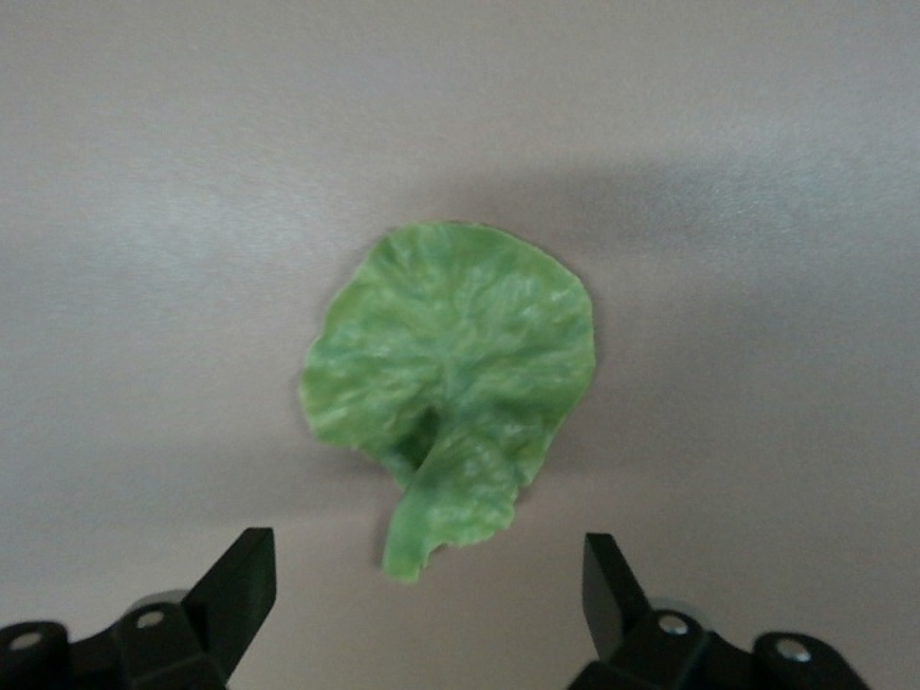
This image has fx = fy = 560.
Work out how much the end effector should move sideways and vertically to point at the lettuce at 453,354. Use cm.
Answer:
Right 0.6 cm, up 5.6 cm
How far must I push the gripper forward so the fingertips line up with the lettuce at 453,354 (cm)?
Answer:
6.3 cm
